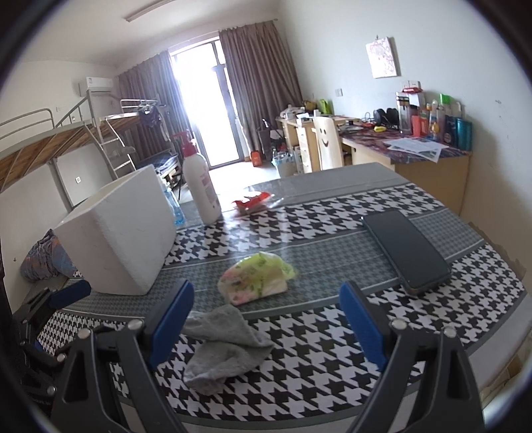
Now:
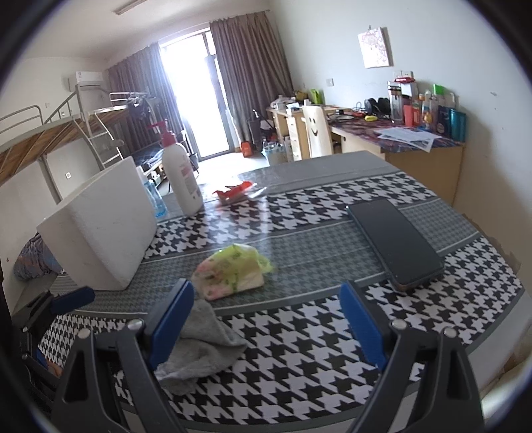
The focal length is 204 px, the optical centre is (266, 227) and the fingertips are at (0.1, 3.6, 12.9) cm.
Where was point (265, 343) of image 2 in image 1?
[290, 344]
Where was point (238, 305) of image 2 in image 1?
[263, 309]
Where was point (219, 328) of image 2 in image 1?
[248, 330]
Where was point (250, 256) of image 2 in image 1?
[275, 264]
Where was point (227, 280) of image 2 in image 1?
[253, 286]
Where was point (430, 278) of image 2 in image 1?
[438, 282]
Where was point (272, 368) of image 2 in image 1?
[298, 367]
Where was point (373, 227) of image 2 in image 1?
[386, 236]
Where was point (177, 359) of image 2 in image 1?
[204, 361]
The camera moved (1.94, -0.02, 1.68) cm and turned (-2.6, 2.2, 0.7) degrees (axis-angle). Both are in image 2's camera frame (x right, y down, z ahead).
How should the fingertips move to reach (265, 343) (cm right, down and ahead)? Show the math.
In image 1: (290, 344)
Lens distortion: too large to triangulate
Estimated depth: about 16.7 cm
Right of the camera: about -0.1 cm
Down from the camera: about 10.8 cm
Offset = (right, down, depth) - fingertips = (-0.1, 10.8, 16.7) - (0.1, 3.6, 12.9) = (-0.2, 7.2, 3.8) cm
Is that point where the fingertips would close? no
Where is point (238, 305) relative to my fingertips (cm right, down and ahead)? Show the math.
In image 1: (263, 309)
Lens distortion: too large to triangulate
Estimated depth: about 20.8 cm
Right of the camera: about -3.0 cm
Down from the camera: about 8.4 cm
Offset = (right, down, depth) - fingertips = (-3.0, 8.4, 20.8) - (0.1, 3.6, 12.9) = (-3.1, 4.8, 7.9) cm
Is that point where the fingertips would close? no
